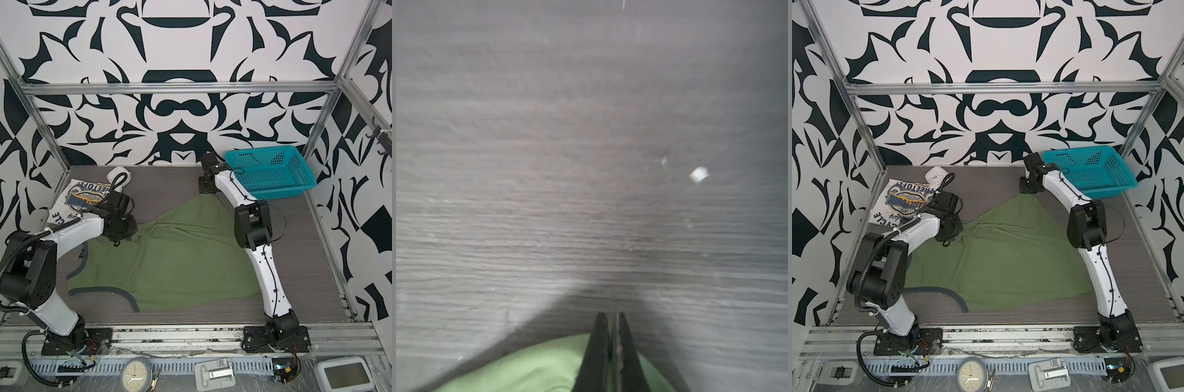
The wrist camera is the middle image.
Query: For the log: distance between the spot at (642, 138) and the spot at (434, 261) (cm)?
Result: 14.0 cm.
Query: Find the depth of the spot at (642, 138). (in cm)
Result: 12.1 cm.
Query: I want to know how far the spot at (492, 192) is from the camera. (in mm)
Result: 135 mm.
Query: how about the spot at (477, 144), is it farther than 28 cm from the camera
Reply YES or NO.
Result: NO.
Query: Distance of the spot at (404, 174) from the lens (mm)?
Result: 144 mm.
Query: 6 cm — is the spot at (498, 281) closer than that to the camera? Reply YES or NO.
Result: NO.
